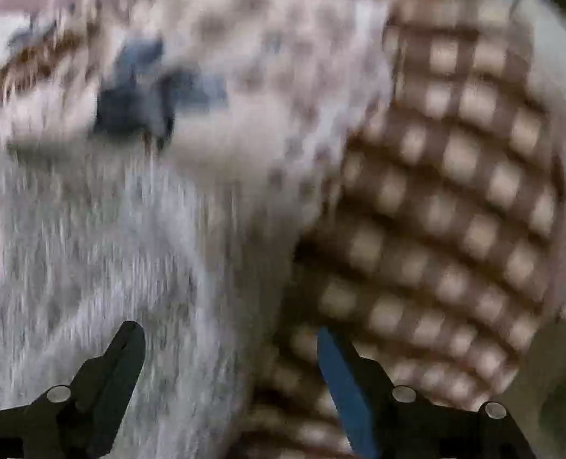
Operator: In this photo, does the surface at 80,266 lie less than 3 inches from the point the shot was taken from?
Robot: no
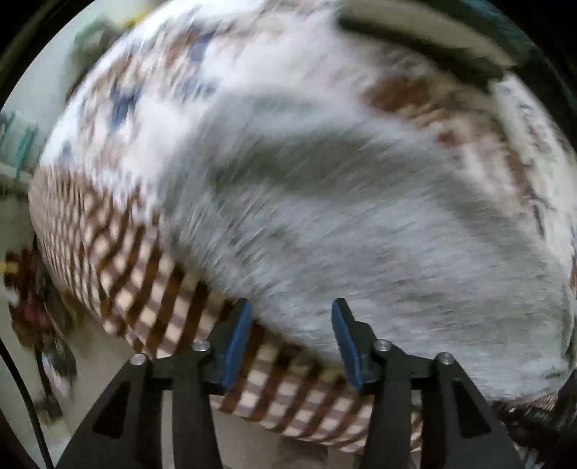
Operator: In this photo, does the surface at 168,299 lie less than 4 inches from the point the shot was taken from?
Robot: no
